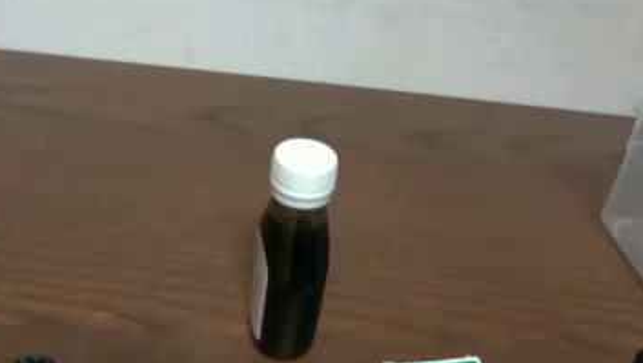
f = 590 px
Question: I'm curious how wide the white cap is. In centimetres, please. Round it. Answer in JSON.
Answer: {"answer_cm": 3}

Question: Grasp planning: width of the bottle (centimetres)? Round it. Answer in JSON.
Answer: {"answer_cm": 3}

